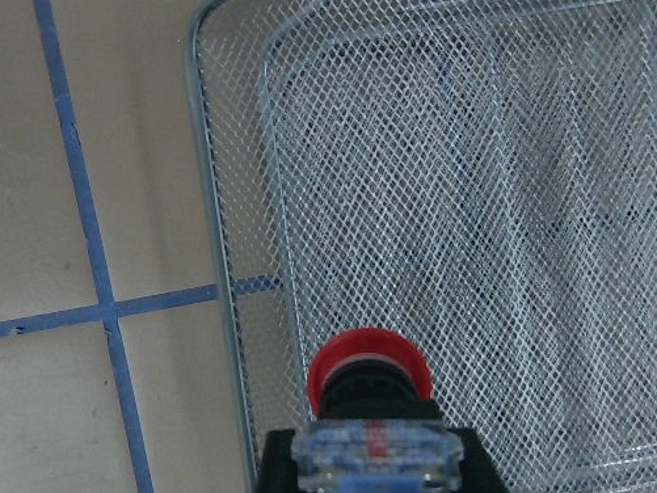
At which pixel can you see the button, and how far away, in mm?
[369, 392], 170 mm

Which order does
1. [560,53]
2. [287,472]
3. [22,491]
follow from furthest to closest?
[22,491], [560,53], [287,472]

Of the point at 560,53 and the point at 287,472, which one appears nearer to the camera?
the point at 287,472

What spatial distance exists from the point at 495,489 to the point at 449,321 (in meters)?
0.249

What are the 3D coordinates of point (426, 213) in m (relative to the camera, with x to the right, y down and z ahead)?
(0.060, -0.020, 0.369)

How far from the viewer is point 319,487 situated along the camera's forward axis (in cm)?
12.7

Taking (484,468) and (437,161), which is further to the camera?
(437,161)

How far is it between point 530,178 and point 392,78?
0.339ft

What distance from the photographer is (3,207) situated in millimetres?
376

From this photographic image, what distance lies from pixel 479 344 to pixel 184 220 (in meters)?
0.198

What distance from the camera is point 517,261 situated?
1.213ft

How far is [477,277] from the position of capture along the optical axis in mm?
370

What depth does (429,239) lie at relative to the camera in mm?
370

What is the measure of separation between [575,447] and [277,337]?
0.197 m

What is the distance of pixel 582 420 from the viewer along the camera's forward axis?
37.4 cm

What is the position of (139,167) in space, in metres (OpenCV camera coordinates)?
(-0.117, -0.049, 0.377)

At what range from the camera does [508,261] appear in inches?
14.56

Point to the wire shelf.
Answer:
(493, 194)

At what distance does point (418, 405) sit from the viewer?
0.155 m
